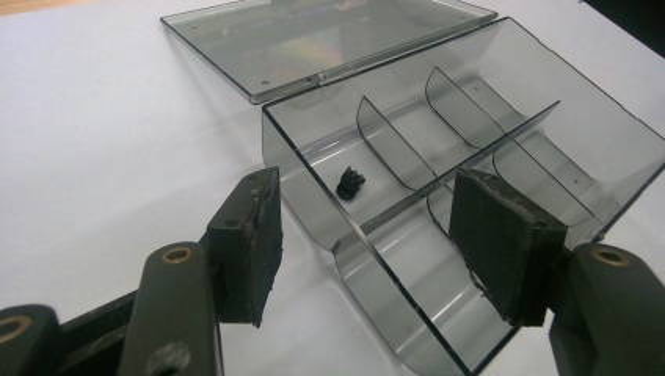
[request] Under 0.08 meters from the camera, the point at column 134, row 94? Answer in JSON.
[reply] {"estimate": false}
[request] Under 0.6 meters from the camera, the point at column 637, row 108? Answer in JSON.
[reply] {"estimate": true}
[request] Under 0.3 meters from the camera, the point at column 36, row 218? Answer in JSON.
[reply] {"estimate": true}
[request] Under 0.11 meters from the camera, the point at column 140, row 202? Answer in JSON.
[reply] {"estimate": false}
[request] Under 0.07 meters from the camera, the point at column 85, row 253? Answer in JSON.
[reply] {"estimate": false}
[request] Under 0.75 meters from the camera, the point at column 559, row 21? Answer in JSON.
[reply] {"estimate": true}
